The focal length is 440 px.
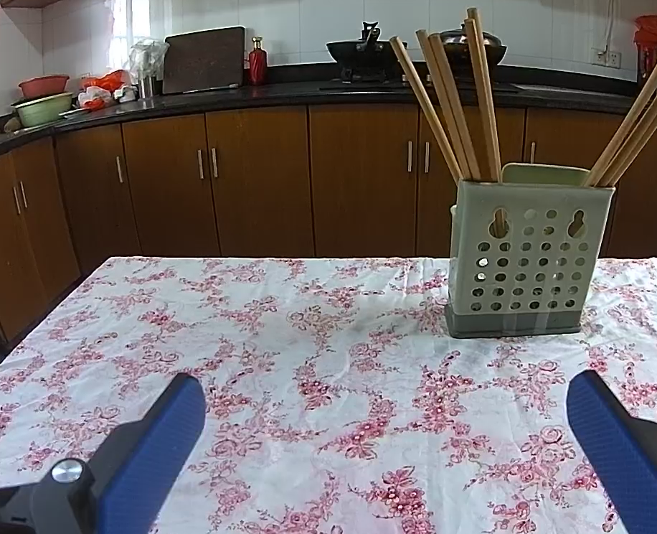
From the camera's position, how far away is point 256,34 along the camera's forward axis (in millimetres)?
1845

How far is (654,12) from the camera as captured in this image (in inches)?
58.35

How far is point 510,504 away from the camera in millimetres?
214

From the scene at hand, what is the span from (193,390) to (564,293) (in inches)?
13.37

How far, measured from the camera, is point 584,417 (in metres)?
0.094

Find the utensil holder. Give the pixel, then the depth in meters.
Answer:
[531, 258], 0.334 meters

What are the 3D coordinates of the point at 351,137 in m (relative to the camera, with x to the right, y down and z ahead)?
(0.073, -0.440, 1.456)

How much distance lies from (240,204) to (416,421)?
55.72 inches

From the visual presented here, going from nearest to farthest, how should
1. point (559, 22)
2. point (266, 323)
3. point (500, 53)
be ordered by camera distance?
1. point (266, 323)
2. point (500, 53)
3. point (559, 22)

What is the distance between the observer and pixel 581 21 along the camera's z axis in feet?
5.237

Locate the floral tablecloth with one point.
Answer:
(362, 434)

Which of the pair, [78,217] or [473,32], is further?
[78,217]

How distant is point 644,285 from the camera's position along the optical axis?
0.425 metres

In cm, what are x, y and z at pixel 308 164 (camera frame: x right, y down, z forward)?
(-7.5, -35.5, 151.5)

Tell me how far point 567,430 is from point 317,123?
53.14 inches

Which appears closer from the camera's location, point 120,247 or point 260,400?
point 260,400

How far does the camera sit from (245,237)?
1662 mm

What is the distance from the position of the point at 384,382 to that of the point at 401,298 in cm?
13.1

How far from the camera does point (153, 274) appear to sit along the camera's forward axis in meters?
0.518
